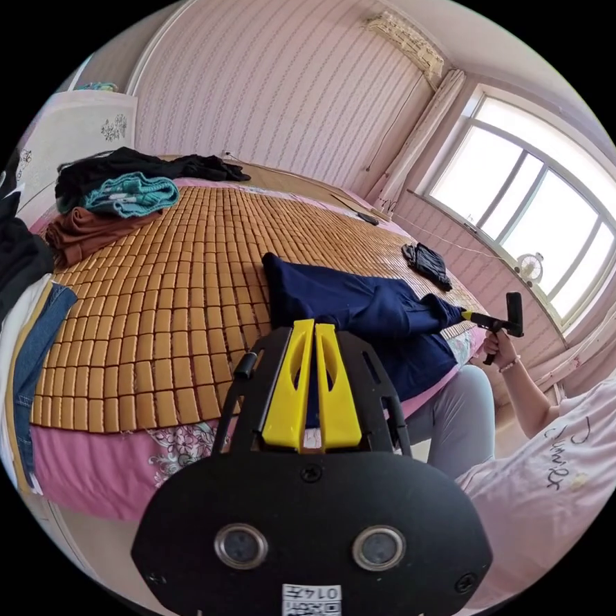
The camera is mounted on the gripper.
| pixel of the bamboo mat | x=162, y=314 |
